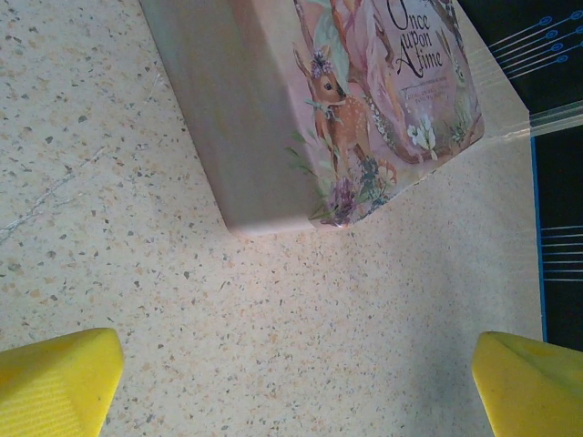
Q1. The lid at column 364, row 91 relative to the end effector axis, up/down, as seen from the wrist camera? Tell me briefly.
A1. Should be 4.6 centimeters up.

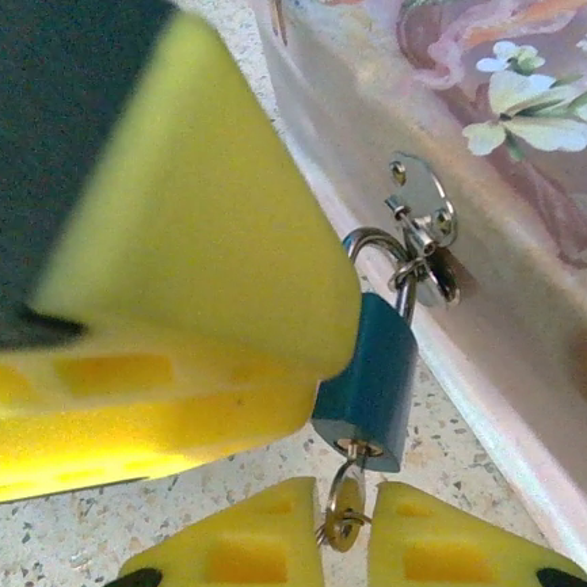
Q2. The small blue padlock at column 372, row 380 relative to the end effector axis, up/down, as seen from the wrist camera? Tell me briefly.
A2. Should be 2.4 centimeters up.

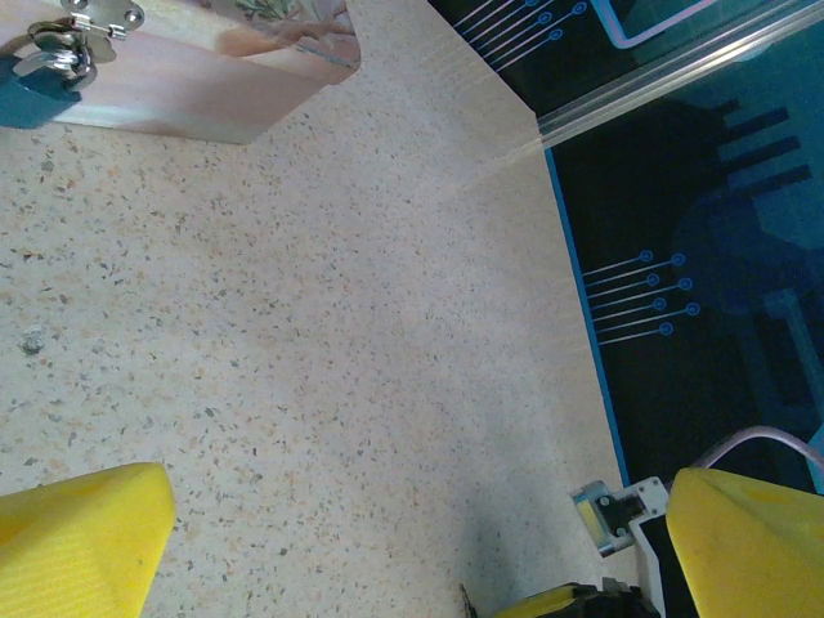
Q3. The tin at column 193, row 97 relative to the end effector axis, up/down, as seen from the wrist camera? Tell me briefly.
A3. Should be 5.7 centimeters up.

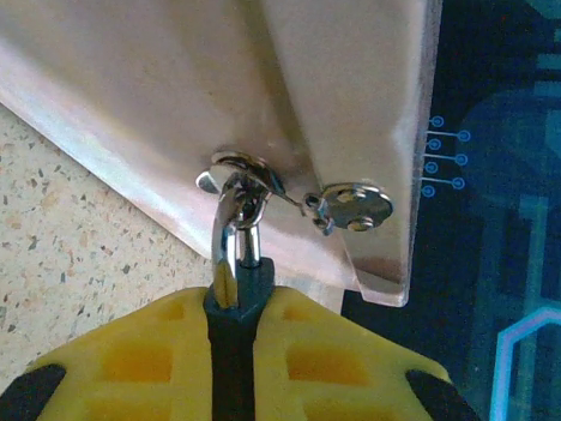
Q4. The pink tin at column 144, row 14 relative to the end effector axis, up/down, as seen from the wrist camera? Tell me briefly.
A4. Should be 6.1 centimeters up.

